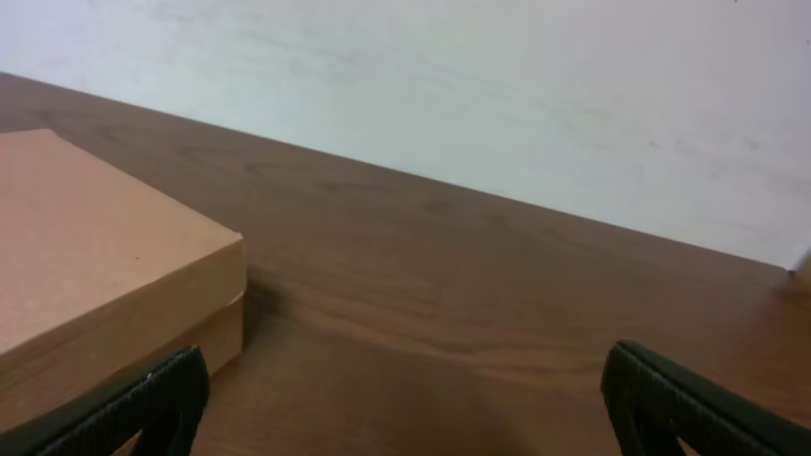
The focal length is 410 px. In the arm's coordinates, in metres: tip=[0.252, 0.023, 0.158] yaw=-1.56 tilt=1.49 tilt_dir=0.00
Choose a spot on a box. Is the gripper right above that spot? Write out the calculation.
Box: at (122, 266)
Going straight down, the gripper lands: below the image
Offset right in the image ~ -0.127 m
Offset up in the image ~ 0.094 m
Image right, in the arm's axes = (cos(yaw), sin(yaw)) = (cos(-1.56), sin(-1.56)) = (0.011, -1.000)
Image up, in the arm's axes = (-sin(yaw), cos(yaw)) = (1.000, 0.011)
Move = offset right * image right + offset up * image up = -0.127 * (0.011, -1.000) + 0.094 * (1.000, 0.011) = (0.093, 0.128) m
New position = tip + move = (0.252, 0.023) + (0.093, 0.128) = (0.345, 0.151) m
Distance to move = sqrt(0.093**2 + 0.128**2) = 0.158 m
Lined up (within 0.02 m)? 0.158 >= 0.02, so no
